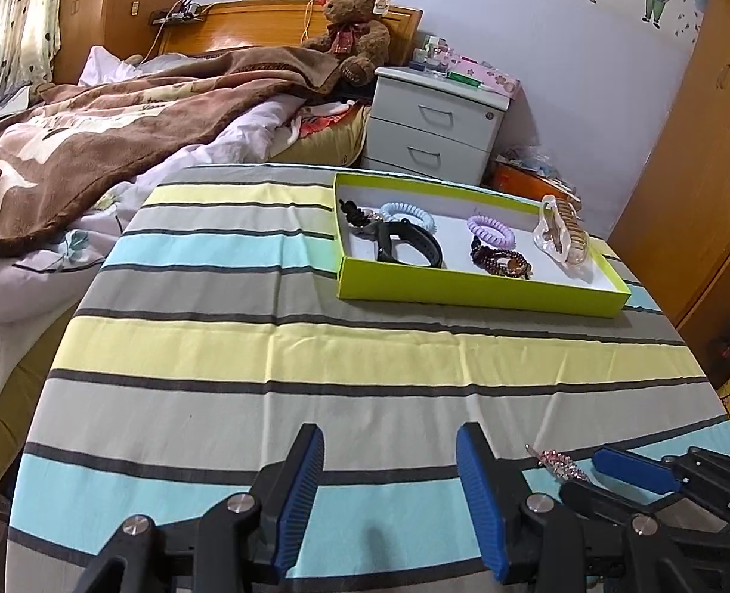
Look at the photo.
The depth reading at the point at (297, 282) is 25.9 centimetres.
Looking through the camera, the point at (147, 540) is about 5.8 centimetres away.
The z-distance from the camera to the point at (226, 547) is 5.9 centimetres.
